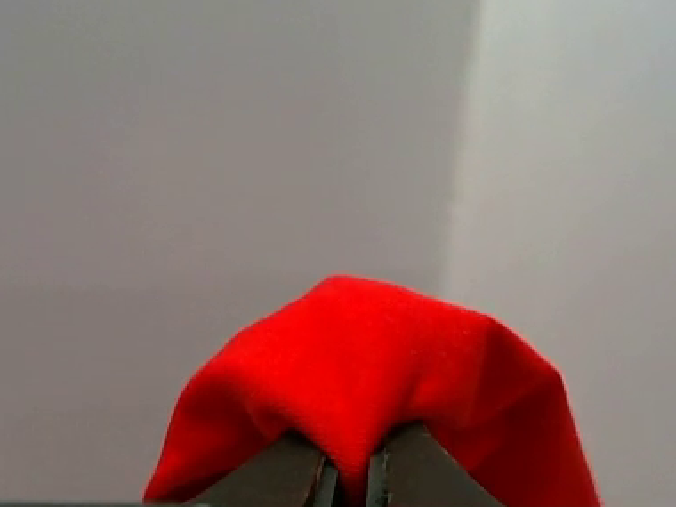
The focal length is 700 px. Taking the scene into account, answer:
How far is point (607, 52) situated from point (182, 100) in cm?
22.5

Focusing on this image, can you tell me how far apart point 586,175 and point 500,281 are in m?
0.079

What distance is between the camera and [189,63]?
381 mm

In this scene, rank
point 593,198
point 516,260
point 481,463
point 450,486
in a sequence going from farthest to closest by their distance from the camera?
1. point 516,260
2. point 593,198
3. point 481,463
4. point 450,486

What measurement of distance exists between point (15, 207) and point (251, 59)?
14.7 centimetres

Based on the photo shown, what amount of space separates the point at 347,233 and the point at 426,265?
0.052 m

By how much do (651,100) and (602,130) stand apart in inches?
1.13

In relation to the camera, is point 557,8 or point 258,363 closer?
point 258,363

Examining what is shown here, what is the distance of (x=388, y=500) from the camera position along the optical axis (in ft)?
0.253

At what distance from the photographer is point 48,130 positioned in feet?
1.240

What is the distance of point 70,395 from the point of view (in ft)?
1.326

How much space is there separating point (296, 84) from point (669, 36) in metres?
0.195

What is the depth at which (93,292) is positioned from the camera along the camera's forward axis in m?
0.396

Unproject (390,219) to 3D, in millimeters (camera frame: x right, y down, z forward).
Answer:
(32, -19, 413)

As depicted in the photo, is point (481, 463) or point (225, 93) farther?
point (225, 93)

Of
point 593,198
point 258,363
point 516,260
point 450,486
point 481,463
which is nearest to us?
point 450,486

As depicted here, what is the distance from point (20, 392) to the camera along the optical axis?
40.0cm

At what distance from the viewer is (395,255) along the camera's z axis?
418 mm

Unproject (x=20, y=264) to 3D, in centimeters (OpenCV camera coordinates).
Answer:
(-17.0, 0.7, 38.8)

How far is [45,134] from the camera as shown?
37.8 cm

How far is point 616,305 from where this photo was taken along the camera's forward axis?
1.208 feet

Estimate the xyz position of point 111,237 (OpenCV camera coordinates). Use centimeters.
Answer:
(-12.3, -0.8, 39.2)

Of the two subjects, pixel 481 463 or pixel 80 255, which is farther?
pixel 80 255
